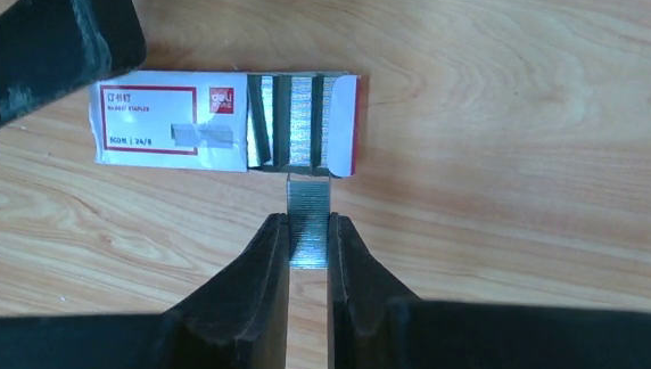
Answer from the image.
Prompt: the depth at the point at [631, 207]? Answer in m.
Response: 0.181

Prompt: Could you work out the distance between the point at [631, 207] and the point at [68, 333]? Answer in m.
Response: 0.196

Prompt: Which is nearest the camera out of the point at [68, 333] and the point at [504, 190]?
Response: point at [68, 333]

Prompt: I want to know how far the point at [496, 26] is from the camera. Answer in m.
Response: 0.175

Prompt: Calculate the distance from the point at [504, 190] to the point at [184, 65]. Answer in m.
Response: 0.135

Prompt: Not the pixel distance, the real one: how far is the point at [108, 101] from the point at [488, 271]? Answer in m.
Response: 0.166

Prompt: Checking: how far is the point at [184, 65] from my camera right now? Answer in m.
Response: 0.197

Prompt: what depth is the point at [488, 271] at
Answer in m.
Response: 0.194

